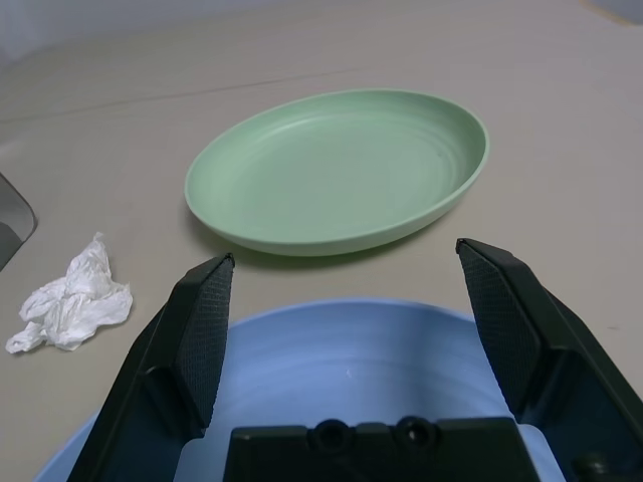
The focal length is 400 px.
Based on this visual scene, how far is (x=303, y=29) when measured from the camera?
554mm

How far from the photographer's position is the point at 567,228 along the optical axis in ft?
0.60

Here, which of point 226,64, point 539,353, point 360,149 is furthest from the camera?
point 226,64

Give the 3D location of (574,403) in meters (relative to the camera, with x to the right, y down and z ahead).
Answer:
(0.050, 0.031, 0.075)

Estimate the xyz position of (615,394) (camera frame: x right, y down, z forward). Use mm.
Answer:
(51, 26, 66)

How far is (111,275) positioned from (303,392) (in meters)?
0.13

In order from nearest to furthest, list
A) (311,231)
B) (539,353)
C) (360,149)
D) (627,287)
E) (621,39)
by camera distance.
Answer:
(539,353) < (627,287) < (311,231) < (360,149) < (621,39)

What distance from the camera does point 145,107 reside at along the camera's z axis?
1.380 ft

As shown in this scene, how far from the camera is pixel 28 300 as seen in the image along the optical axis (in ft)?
0.67

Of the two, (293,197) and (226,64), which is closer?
(293,197)

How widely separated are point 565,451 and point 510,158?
0.631 ft

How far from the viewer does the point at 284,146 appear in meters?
0.29

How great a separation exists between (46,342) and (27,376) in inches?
0.69

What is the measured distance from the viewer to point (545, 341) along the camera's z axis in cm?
7.7

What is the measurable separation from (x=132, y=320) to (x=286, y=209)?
10.1cm

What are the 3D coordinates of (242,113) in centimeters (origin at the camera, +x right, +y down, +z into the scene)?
(-6.7, -11.6, 36.1)

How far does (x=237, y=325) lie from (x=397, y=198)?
0.375 ft

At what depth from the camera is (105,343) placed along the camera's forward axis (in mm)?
177

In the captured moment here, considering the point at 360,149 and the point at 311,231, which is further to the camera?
the point at 360,149

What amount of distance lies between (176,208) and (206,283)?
0.553ft

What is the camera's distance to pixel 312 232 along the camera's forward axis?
0.699ft

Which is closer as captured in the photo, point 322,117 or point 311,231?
point 311,231

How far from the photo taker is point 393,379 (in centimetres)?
14.4
